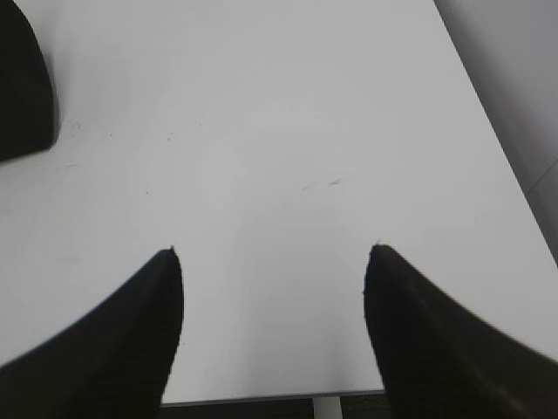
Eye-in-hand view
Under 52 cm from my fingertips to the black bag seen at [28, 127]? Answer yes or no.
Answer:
yes
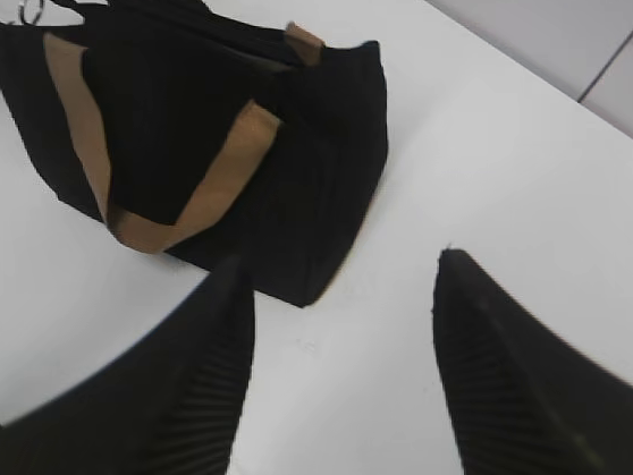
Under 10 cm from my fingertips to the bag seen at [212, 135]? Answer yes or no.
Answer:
no
